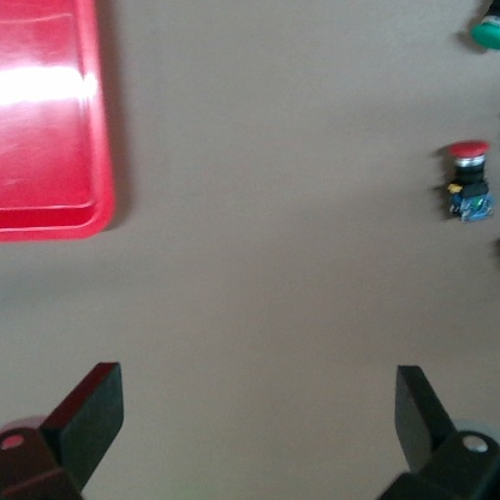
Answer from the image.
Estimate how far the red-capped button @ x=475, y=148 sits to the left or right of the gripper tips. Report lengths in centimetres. right by 19.5 cm
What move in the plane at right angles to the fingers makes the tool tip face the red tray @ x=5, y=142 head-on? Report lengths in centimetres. left by 25.5 cm, then up by 10.8 cm
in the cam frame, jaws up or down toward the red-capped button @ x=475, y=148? up
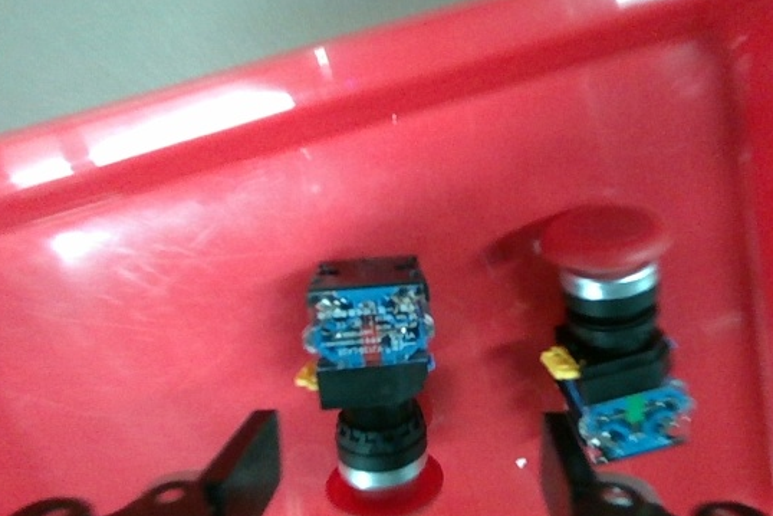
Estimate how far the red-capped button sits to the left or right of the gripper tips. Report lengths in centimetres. right by 5.3 cm
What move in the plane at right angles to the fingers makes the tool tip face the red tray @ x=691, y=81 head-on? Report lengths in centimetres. right by 8.8 cm, then up by 11.3 cm
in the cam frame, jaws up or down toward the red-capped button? up
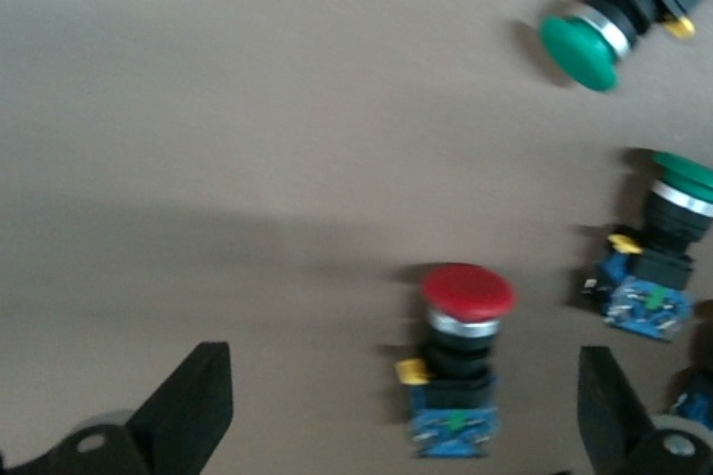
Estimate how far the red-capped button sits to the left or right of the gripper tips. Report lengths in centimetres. right by 2.0 cm
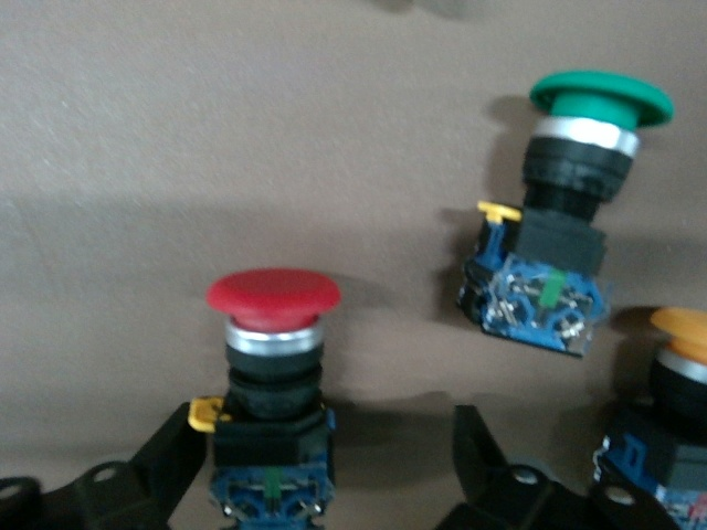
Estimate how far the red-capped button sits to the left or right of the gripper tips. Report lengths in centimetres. left by 1.3 cm
